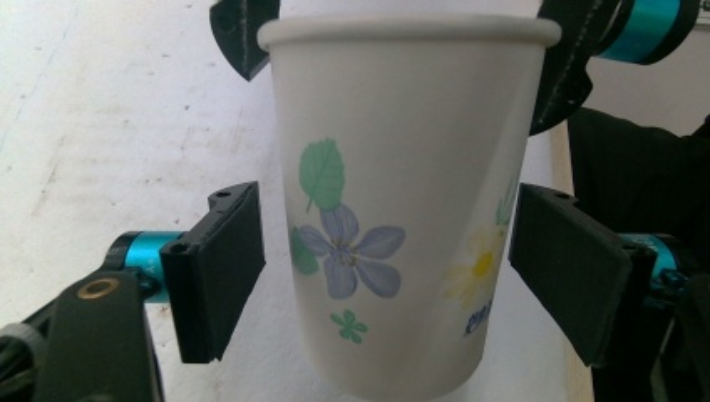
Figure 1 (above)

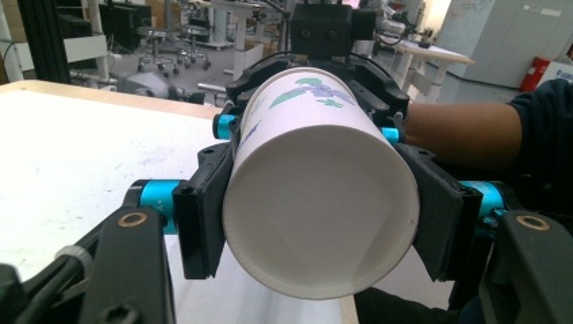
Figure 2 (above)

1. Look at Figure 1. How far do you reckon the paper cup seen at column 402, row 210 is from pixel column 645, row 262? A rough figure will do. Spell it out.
four centimetres
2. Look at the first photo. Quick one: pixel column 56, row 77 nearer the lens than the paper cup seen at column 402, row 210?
no
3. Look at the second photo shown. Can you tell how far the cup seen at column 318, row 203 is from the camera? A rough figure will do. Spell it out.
eight centimetres
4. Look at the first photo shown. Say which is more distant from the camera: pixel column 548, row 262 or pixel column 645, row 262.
pixel column 548, row 262
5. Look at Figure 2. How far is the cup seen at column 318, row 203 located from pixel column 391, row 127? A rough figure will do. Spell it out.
eleven centimetres
